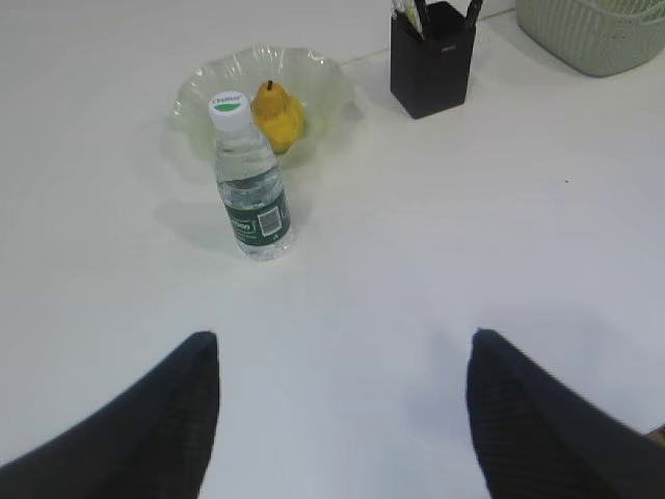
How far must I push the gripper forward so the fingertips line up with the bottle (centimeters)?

32.8 centimetres.

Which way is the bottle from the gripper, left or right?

Left.

